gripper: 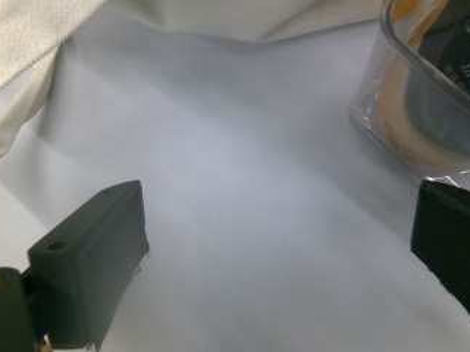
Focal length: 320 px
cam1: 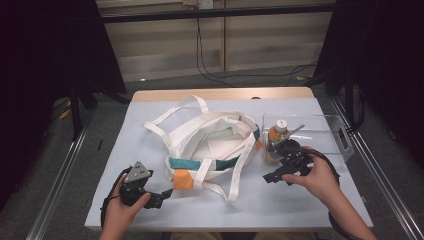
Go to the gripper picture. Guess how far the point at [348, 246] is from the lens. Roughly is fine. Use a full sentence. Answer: The point at [348, 246] has a depth from the camera of 148 mm.
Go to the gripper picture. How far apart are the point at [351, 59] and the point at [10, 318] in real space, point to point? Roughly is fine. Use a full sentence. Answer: The vector from the point at [351, 59] to the point at [10, 318] has a length of 163 mm.
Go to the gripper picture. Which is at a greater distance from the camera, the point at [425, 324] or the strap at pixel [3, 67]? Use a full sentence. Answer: Between the point at [425, 324] and the strap at pixel [3, 67], the greater distance from the camera belongs to the point at [425, 324].
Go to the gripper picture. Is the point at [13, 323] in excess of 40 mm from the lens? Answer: Yes
